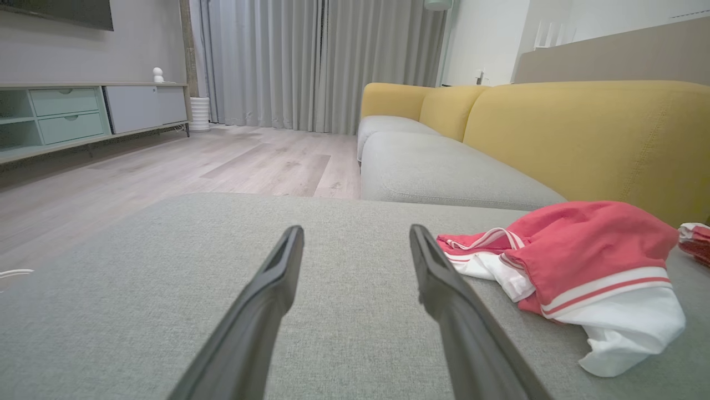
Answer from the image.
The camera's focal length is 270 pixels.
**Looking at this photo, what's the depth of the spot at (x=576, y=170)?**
Looks like 77.1 cm.

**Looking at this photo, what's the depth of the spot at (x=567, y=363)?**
Looks like 20.8 cm.

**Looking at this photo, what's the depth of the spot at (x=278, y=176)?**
Looks like 177.8 cm.

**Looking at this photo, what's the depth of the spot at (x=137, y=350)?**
Looks like 19.2 cm.

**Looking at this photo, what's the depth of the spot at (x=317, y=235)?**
Looks like 34.8 cm.

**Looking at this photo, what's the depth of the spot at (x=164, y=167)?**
Looks like 174.6 cm.

